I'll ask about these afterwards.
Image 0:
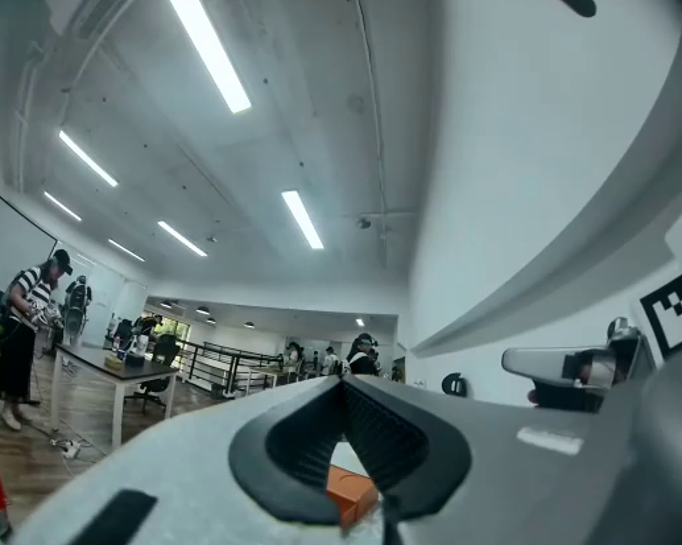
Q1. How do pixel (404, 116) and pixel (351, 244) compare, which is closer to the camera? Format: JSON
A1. {"result": "pixel (404, 116)"}

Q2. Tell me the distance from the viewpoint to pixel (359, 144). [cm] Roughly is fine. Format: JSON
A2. {"result_cm": 198}

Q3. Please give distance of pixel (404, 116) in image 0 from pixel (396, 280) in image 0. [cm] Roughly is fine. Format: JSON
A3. {"result_cm": 292}

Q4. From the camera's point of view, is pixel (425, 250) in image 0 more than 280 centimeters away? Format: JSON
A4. {"result": false}

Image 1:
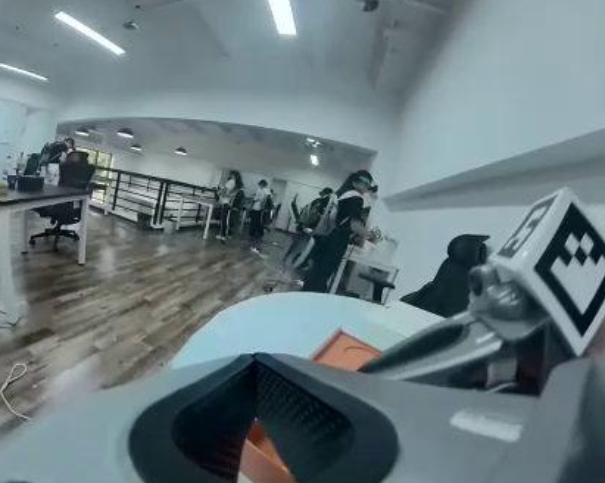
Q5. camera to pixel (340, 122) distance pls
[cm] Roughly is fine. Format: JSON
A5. {"result_cm": 314}

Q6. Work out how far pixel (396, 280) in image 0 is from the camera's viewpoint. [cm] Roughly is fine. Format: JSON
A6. {"result_cm": 393}

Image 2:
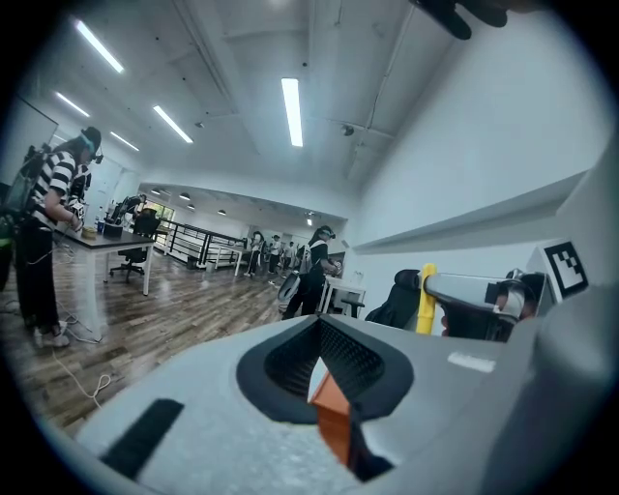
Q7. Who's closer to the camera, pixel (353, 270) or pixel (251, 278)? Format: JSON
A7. {"result": "pixel (353, 270)"}

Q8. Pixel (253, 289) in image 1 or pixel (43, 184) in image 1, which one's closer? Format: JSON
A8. {"result": "pixel (43, 184) in image 1"}

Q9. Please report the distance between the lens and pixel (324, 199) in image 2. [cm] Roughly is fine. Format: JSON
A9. {"result_cm": 340}

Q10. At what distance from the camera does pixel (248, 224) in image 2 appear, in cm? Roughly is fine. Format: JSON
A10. {"result_cm": 478}

